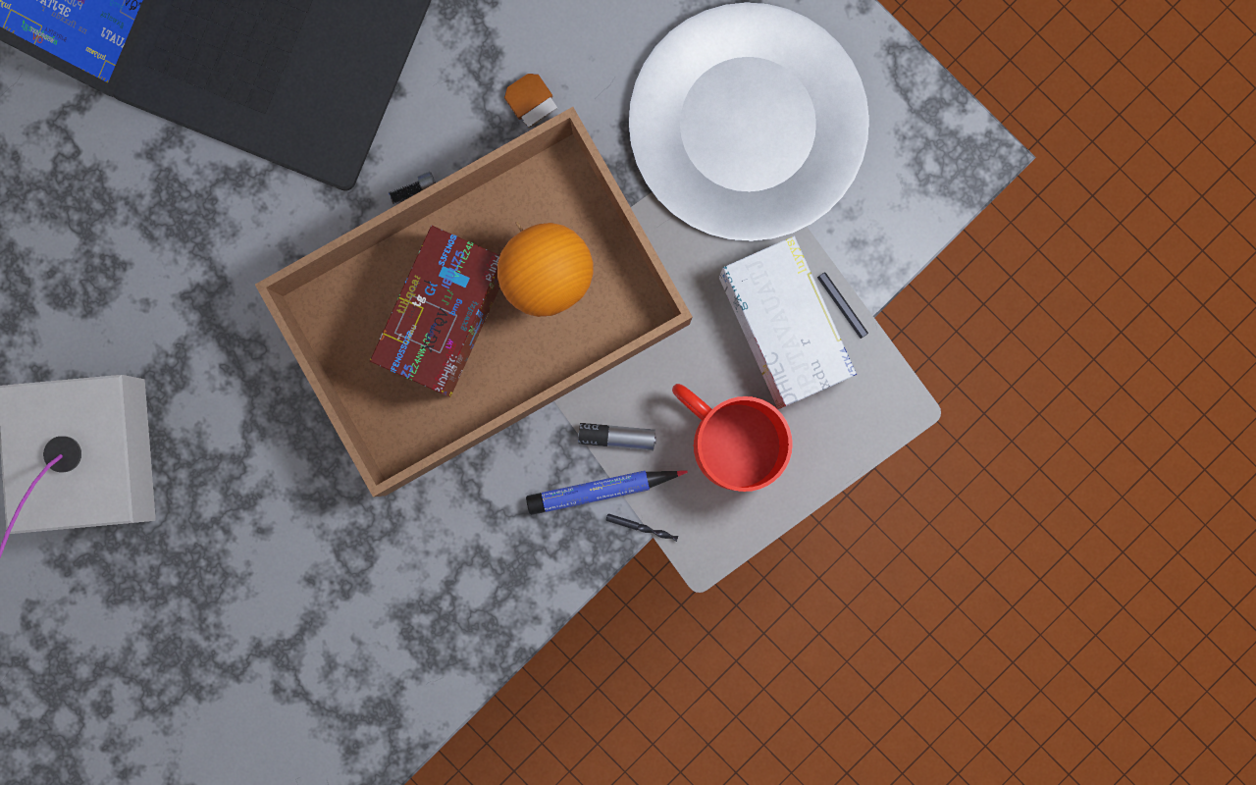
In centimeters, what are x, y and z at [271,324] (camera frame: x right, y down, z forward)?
(-30.8, -5.9, 153.5)

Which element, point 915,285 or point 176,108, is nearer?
point 176,108

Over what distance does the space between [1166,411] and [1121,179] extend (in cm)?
33.1

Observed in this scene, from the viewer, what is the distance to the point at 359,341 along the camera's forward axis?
152.9 cm

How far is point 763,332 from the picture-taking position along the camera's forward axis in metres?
1.46

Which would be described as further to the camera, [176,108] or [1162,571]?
[1162,571]

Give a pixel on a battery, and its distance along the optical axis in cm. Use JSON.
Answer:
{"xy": [616, 437], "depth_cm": 151.0}

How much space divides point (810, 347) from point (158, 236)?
22.44 inches

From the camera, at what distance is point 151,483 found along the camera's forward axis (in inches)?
59.94

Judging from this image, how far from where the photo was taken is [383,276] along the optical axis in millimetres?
1532

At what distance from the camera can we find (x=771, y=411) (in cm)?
145.3

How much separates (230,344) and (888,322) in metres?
1.18

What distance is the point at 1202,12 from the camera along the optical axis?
2499 mm

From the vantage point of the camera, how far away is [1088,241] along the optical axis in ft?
8.15

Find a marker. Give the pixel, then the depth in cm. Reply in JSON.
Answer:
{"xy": [598, 491], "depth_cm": 150.9}

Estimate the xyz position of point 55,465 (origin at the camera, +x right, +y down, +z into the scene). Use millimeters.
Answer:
(-467, 60, 1451)

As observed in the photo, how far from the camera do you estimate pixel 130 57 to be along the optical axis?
5.032ft

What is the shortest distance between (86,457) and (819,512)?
124.0 centimetres
